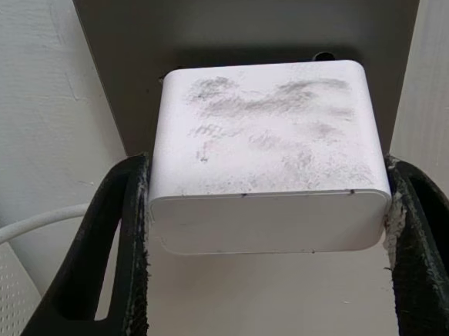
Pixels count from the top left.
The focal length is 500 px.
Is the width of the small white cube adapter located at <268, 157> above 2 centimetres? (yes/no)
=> yes
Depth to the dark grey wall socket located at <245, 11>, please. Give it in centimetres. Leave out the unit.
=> 12.7
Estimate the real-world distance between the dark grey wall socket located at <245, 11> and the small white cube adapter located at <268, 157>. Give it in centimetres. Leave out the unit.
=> 3.9
